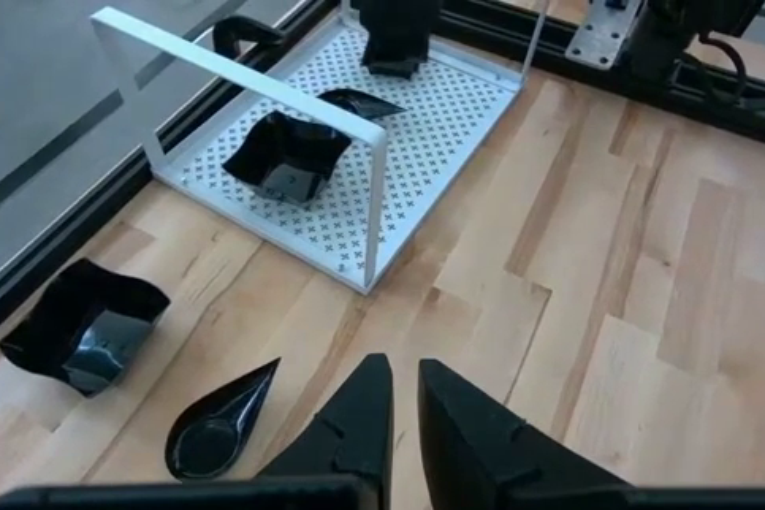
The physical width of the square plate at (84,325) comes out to 3 inches.
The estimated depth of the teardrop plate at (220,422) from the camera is 13 inches.
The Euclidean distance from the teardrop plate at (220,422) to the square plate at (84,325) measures 5 inches.
